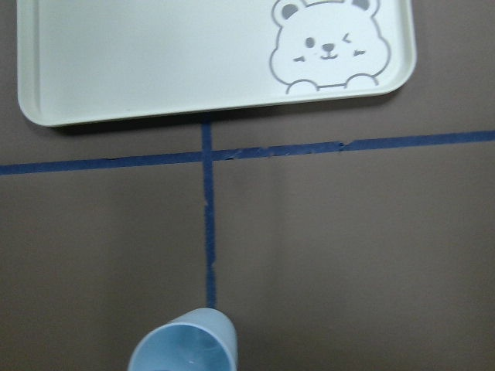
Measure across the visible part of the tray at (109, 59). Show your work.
True size ≈ 38.8 cm
Edge pixels: (18, 62), (414, 62)
Size in pixels = 414 - 18 = 396 px
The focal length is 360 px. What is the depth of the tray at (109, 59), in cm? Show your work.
Distance from the camera = focal length * true size / size in pixels = 360 * 38.8 / 396 = 35.3 cm
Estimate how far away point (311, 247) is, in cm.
33.0
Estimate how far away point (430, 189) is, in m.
0.326
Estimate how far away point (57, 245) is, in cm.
35.0
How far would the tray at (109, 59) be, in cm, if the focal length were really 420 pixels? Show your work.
Distance from the camera = focal length * true size / size in pixels = 420 * 38.8 / 396 = 41.2 cm
